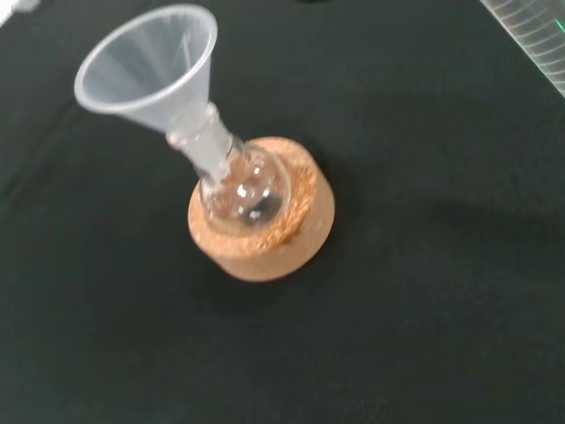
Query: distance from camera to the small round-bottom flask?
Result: 10.6 inches.
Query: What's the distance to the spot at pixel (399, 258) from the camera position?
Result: 10.7 inches.
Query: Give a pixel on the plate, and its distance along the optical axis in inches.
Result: No plate in view.
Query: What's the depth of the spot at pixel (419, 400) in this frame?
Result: 9.2 inches.
